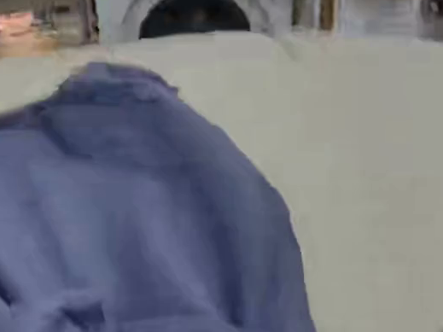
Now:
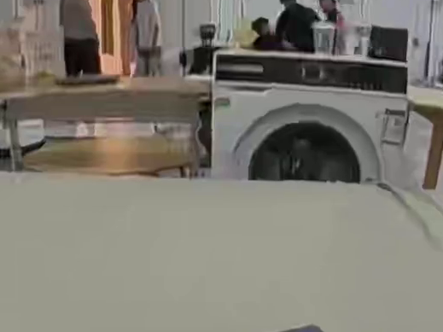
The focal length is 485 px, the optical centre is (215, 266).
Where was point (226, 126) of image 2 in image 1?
[111, 0]
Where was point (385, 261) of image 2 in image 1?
[251, 77]
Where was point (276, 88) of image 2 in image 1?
out of view
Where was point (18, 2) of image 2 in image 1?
out of view
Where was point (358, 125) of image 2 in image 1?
out of view
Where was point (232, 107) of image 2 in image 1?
out of view
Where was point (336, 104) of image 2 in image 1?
out of view
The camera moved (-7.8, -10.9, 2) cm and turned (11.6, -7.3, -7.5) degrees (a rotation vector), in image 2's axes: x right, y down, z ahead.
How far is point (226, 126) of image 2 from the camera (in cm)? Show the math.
Same point in image 1: (111, 0)
Lens distortion: too large to triangulate
Depth ≈ 142.2 cm
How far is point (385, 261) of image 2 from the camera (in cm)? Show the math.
Same point in image 1: (251, 77)
Lens distortion: too large to triangulate
Depth ≈ 65.5 cm
